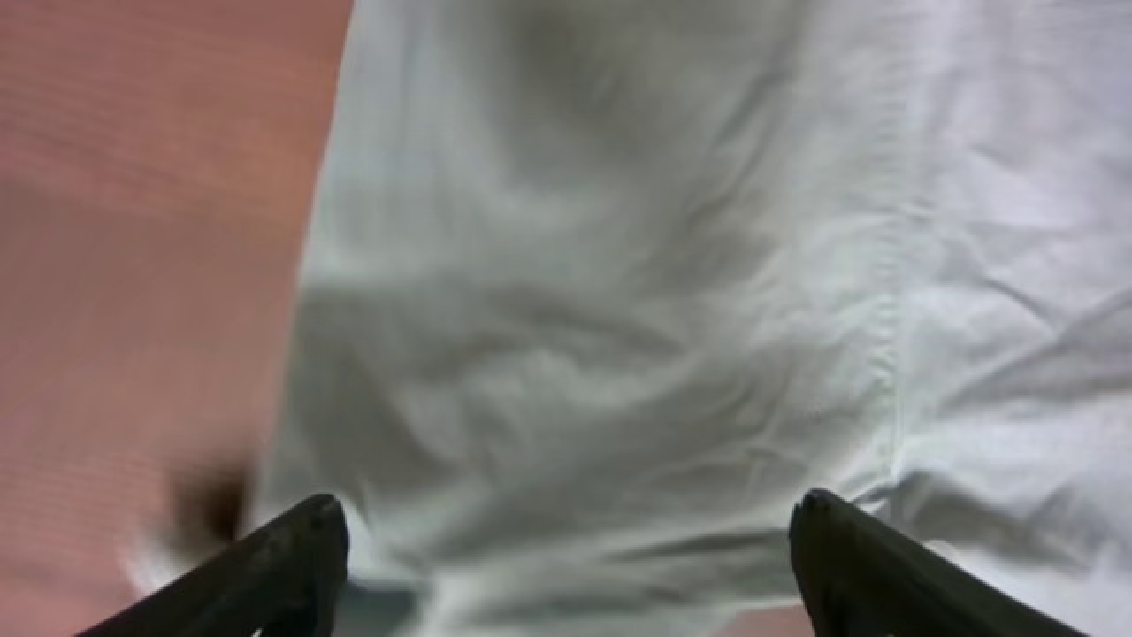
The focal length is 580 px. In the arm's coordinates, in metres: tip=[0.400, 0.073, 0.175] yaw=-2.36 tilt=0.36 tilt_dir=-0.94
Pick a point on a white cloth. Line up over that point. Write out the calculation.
White cloth: at (717, 262)
Where the gripper would land: (546, 349)
Error right in the picture ≈ 0.082 m
Error up in the picture ≈ 0.043 m
Picture right, in the arm's axes = (cos(yaw), sin(yaw)) = (cos(-2.36), sin(-2.36)) = (-0.710, -0.704)
Picture up, in the arm's axes = (-sin(yaw), cos(yaw)) = (0.704, -0.710)
Move = error right × picture right + error up × picture up = 0.082 × (-0.710, -0.704) + 0.043 × (0.704, -0.710) = (-0.028, -0.088) m
Goal = tip + move = (0.400, 0.073) + (-0.028, -0.088) = (0.372, -0.015) m
Length of the move = √((-0.028)² + (-0.088)²) = 0.092 m
Lined up before the move (within 0.02 m)? 0.092 ≥ 0.02, so no
